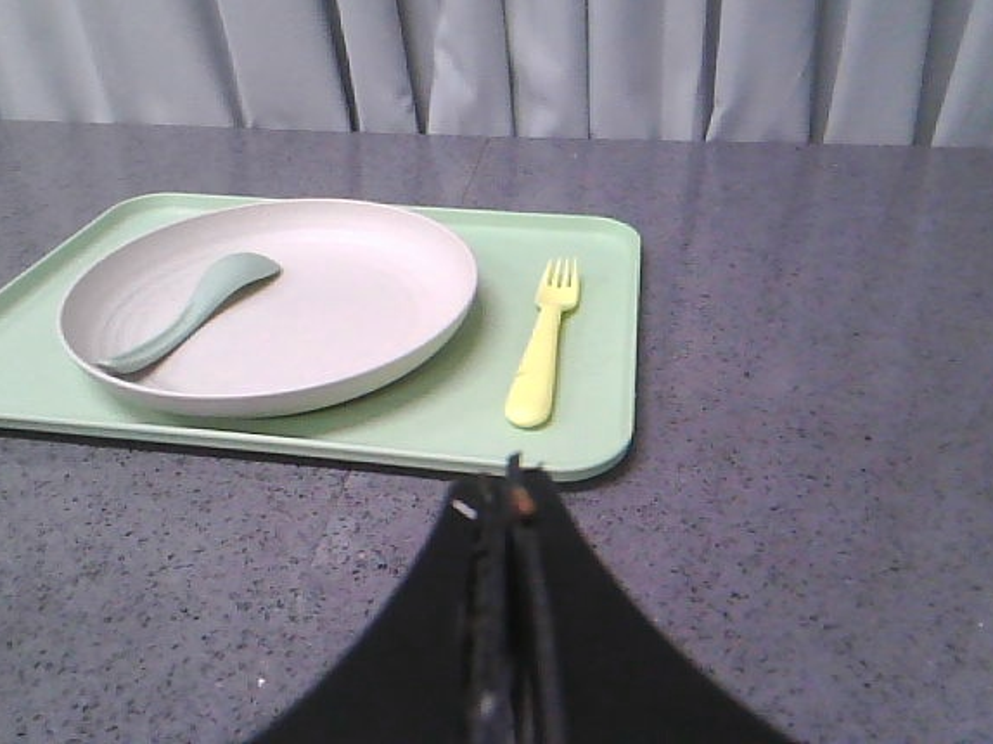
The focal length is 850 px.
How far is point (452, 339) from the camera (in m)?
0.48
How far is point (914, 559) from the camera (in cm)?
33.6
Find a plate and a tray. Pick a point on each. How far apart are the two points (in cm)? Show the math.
Plate: pixel (374, 289), depth ≈ 52.6 cm
Tray: pixel (9, 376), depth ≈ 45.6 cm
Gap in the image plane ≈ 19.0 cm
Depth gap = 52.6 - 45.6 = 7.0 cm
Straight-line distance = sqrt(gap in the image plane^2 + depth gap^2) = sqrt(19.0^2 + 7.0^2) = 20.2 cm
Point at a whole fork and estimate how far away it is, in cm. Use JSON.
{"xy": [557, 289], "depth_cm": 51.7}
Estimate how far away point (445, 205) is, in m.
0.65
